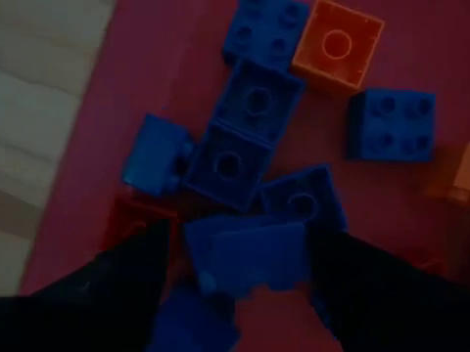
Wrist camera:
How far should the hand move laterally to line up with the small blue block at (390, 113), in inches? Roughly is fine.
right 3 inches
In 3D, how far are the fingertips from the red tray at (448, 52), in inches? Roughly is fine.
6 inches
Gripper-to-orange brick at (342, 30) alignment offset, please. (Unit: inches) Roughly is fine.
right 2 inches, up 3 inches
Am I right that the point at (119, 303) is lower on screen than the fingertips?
yes
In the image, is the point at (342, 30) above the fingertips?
yes
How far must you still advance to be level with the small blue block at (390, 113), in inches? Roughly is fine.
2 inches
